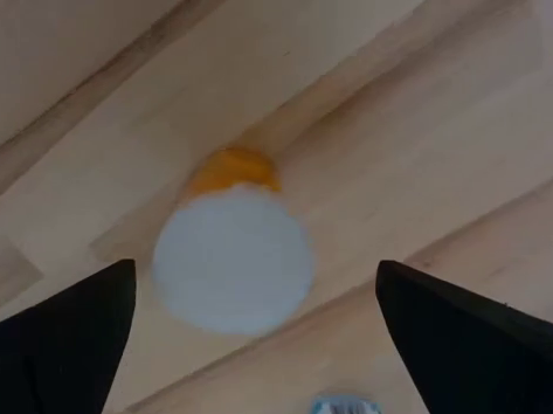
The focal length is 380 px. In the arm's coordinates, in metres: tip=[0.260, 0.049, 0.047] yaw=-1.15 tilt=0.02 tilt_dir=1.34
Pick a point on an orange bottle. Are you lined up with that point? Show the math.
Orange bottle: at (234, 252)
Where the gripper would land: (263, 279)
Gap right in the image ~ -0.008 m
Gap up in the image ~ 0.011 m
Image right, in the arm's axes = (cos(yaw), sin(yaw)) = (cos(-1.15), sin(-1.15)) = (0.408, -0.913)
Image up, in the arm's axes = (-sin(yaw), cos(yaw)) = (0.913, 0.408)
Move = gap right * image right + gap up * image up = -0.008 * (0.408, -0.913) + 0.011 * (0.913, 0.408) = (0.007, 0.012) m
New position = tip + move = (0.260, 0.049) + (0.007, 0.012) = (0.267, 0.061) m
Length of the move = sqrt(0.007**2 + 0.012**2) = 0.014 m
Lined up (within 0.02 m)? 0.014 < 0.02, so yes
